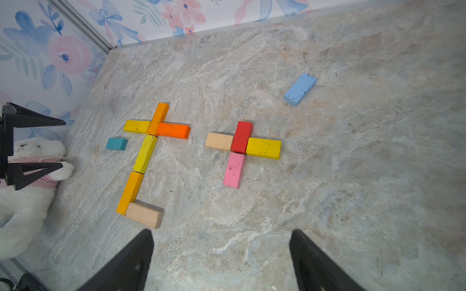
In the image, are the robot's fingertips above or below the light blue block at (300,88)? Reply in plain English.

The robot's fingertips appear below the light blue block at (300,88) in the image.

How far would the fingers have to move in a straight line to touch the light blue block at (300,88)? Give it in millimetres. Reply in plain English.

Distance from the claw tips to the light blue block at (300,88) is estimated at 316 mm.

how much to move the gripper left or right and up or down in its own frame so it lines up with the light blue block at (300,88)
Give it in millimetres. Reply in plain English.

The sideways and vertical offset from the gripper's axis to the light blue block at (300,88) is 151 mm right and 37 mm up.

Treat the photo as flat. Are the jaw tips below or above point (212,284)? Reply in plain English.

The jaw tips appear above point (212,284) in the photo.

